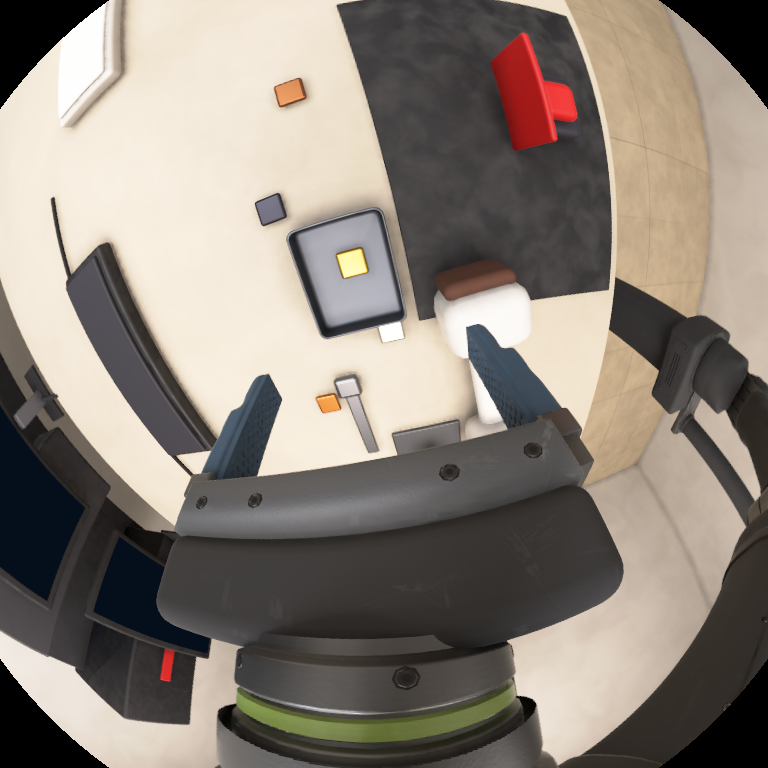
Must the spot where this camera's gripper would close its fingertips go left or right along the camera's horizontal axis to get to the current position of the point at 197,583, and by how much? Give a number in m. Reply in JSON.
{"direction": "left", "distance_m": 0.035}

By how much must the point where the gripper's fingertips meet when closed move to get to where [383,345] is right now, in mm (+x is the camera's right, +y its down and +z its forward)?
(9, -42, 235)

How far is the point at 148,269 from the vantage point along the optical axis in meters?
0.290

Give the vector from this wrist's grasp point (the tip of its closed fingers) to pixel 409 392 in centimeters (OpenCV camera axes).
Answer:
(4.8, 2.4, 28.3)

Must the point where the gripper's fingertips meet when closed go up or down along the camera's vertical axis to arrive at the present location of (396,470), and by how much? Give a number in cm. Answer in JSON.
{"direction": "down", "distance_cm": 3.1}

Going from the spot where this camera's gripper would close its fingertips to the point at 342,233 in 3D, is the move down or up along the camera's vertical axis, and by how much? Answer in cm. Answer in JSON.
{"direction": "up", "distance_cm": 16.4}

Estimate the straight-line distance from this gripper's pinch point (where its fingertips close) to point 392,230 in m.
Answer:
0.224

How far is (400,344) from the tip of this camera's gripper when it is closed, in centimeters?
24.1

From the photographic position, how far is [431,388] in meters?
0.435

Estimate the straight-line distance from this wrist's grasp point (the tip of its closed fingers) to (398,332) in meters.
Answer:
0.225

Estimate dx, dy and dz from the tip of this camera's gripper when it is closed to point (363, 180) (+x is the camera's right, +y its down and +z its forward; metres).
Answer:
(-0.014, -0.218, 0.109)

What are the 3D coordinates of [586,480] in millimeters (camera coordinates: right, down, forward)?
(1943, 926, 2142)

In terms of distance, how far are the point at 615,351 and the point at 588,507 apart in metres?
1.878

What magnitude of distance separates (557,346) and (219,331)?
519 mm

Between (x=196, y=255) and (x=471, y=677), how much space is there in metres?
0.431

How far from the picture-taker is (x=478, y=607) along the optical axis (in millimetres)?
36

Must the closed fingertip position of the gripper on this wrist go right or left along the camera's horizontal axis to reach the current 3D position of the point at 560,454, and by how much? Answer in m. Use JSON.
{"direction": "right", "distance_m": 0.050}

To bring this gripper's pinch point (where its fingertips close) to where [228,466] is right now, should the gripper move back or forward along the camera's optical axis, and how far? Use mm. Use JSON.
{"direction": "back", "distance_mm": 55}

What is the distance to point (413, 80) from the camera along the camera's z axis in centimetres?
18.5

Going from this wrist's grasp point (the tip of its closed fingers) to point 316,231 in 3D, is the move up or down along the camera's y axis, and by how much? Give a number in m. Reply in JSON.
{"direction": "up", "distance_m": 0.167}
